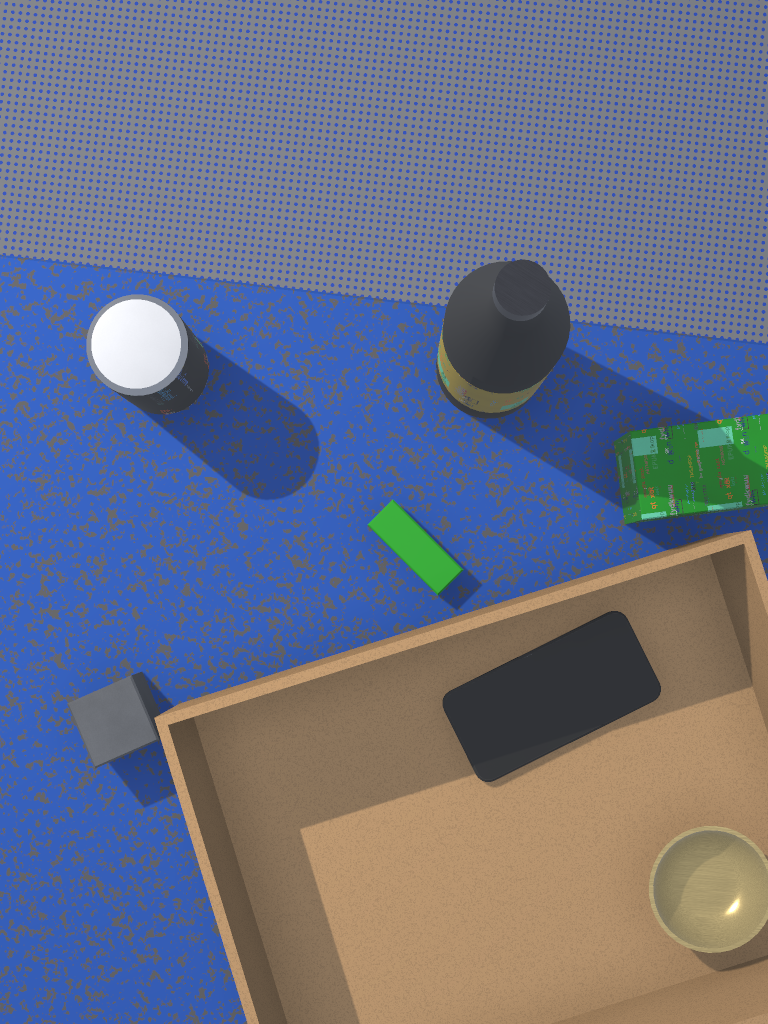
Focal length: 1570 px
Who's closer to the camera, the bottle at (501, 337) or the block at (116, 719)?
Closer: the bottle
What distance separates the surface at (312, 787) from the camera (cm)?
111.5 cm from the camera.
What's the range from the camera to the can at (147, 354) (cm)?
It's about 101.0 cm away.
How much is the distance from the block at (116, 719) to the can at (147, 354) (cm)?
My estimate is 25.3 cm.
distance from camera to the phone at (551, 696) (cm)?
The camera is 110.8 cm from the phone at (551, 696).
